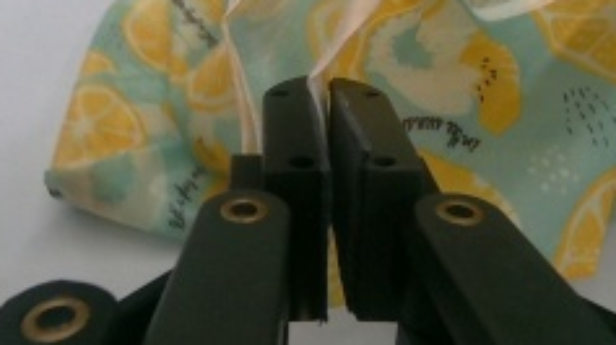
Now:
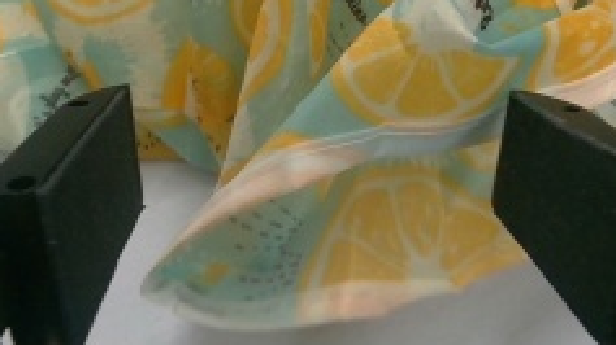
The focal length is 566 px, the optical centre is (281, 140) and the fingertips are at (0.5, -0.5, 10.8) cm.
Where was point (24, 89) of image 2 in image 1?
[162, 176]
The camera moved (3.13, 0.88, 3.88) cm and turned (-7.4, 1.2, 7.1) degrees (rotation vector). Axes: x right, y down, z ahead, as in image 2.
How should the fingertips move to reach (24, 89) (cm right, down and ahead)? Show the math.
Match in image 1: (162, 176)
Lens distortion: small
With the camera's turn undone = (162, 176) rotated by (7.4, -1.2, -7.1) degrees = (151, 118)
Shift in x = 151 − 24 = 127 px
Pixels from centre = 151 − 281 = -130 px
Depth = (focal length × move right − pixels from centre × move ahead) / shift = (566 × 3.13 − (-130) × 3.88) / 127 = (1771.58 − (-504.4)) / 127 = 2275.98 / 127 = 17.9 cm
Right of the camera = (x − centre x) × depth / focal length = (24 − 281) × 17.9 / 566 = -8.1 cm
Down from the camera = (y − centre y) × depth / focal length = (89 − 140) × 17.9 / 566 = -1.6 cm
From the fingertips = (right, down, depth) − fingertips = (-8.1, -1.6, 17.9) − (0.5, -0.5, 10.8) = (-8.6, -1.1, 7.1) cm
Is that point where the fingertips would close? no
